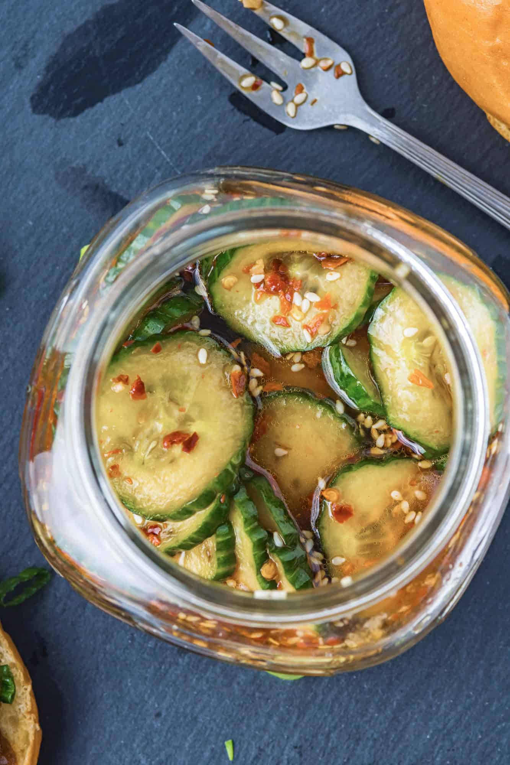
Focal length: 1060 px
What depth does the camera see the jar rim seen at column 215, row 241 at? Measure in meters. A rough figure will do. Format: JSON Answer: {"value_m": 0.21}
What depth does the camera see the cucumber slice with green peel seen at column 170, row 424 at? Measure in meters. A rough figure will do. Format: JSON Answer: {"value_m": 0.22}
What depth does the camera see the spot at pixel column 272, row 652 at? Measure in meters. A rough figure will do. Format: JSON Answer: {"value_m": 0.22}
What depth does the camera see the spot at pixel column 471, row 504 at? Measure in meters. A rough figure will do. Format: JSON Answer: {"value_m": 0.22}
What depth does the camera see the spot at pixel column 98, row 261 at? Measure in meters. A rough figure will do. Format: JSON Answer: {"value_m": 0.23}
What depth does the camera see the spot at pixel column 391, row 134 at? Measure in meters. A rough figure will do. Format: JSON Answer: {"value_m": 0.26}
